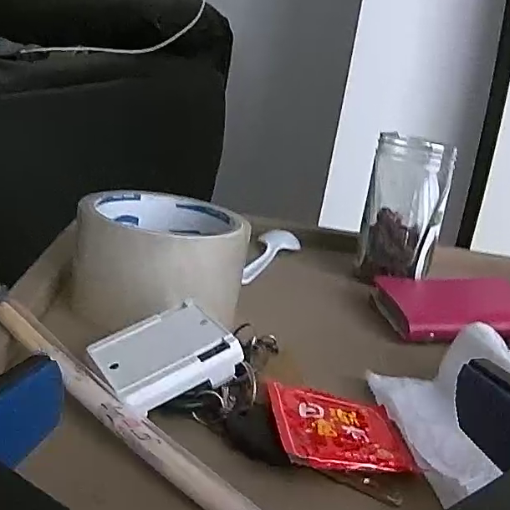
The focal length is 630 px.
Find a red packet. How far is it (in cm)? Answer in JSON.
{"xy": [324, 433], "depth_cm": 22.3}
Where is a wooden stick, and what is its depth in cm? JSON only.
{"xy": [194, 478], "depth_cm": 18.8}
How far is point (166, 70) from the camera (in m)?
1.221
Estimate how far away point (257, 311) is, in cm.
36.3
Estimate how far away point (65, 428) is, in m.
0.209
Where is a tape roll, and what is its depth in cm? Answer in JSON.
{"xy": [148, 252], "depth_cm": 28.8}
